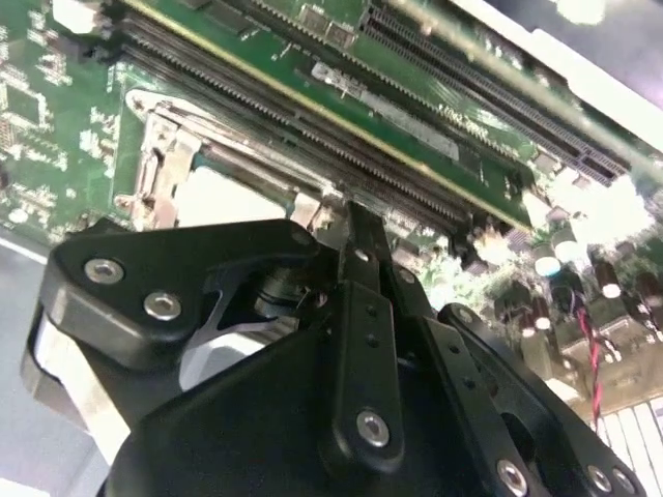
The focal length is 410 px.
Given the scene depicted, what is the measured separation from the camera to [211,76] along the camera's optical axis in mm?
136

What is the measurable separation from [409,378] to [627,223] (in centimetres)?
11.1

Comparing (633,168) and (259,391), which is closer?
(259,391)

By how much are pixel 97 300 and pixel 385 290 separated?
0.244 feet

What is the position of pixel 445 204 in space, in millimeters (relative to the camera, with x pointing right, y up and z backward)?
(43, 15, -150)

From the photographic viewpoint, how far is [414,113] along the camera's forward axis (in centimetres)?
12.6

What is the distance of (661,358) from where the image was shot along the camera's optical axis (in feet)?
0.494

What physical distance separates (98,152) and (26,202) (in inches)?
2.58

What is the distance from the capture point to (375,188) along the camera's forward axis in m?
0.154

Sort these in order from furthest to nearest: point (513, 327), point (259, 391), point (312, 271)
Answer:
point (513, 327), point (312, 271), point (259, 391)

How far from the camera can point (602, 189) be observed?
0.137m

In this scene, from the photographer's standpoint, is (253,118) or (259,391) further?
(253,118)

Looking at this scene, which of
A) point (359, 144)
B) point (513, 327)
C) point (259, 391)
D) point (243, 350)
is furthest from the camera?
point (243, 350)

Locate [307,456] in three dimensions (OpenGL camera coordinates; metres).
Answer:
(-0.003, -0.032, -0.061)

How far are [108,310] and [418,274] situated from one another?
0.137 m

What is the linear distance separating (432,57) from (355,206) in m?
0.057

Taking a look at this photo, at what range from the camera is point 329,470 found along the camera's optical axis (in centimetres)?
6.0

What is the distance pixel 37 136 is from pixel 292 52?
0.128 meters

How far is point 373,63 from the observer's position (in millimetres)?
125

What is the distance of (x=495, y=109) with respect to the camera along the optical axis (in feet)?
0.386

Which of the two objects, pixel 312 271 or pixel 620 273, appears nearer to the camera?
pixel 312 271

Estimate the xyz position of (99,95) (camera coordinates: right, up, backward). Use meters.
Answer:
(-0.087, 0.057, -0.153)

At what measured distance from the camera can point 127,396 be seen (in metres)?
0.065
